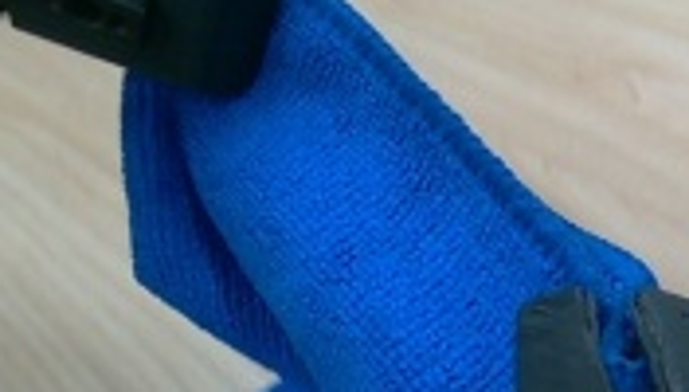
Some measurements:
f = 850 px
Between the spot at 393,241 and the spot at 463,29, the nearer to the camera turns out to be the spot at 393,241.
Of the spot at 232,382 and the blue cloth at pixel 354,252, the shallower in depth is the blue cloth at pixel 354,252.
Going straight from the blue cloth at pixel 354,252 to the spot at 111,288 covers 19.1 cm.
